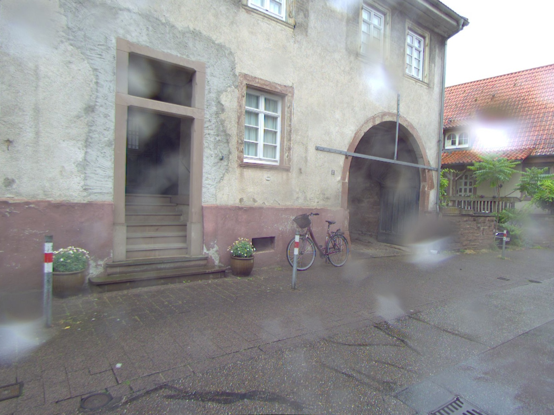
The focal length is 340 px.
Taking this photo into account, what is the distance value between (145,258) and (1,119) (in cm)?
269

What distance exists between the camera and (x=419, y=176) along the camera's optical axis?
1087 centimetres

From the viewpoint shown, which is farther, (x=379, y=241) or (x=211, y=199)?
(x=379, y=241)

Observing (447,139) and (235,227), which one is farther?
(447,139)

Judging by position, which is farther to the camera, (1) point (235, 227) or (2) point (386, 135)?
(2) point (386, 135)

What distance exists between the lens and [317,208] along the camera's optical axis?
7818mm

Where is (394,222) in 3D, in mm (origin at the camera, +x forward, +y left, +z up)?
(11620, -4004, -496)

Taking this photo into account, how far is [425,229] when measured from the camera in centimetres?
1088

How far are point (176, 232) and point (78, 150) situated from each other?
83.6 inches

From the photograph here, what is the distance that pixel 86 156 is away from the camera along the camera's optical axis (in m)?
5.10

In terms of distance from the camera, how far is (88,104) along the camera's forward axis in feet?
16.6

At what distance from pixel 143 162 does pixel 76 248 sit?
9.57 feet

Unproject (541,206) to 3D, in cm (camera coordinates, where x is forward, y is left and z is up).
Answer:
(1708, -1329, 4)

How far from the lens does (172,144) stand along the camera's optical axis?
7703 millimetres

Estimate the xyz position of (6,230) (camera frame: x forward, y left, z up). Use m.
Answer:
(4.47, 3.54, -0.30)

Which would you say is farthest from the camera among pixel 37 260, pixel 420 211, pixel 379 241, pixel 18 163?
pixel 379 241

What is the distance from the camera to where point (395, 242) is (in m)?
11.5

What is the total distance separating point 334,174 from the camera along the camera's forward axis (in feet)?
27.3

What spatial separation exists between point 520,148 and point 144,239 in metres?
19.0

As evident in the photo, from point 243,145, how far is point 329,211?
2607 millimetres

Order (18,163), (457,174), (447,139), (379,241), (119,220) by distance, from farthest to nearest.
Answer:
(447,139) > (457,174) > (379,241) > (119,220) > (18,163)

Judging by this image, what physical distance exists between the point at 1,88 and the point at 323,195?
19.9ft

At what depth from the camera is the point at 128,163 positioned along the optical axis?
7205 millimetres
